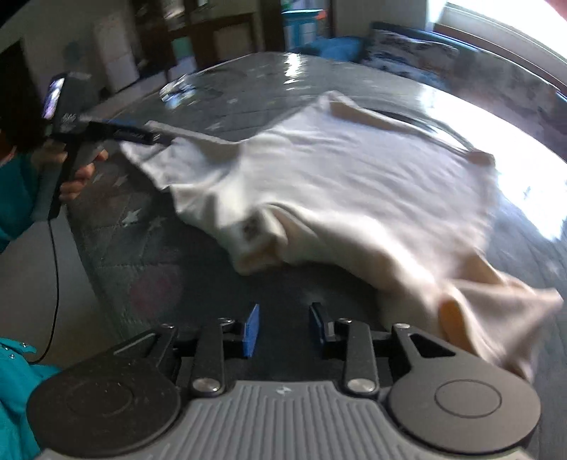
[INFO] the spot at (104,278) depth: 21.3 centimeters.
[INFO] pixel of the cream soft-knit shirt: (340,177)
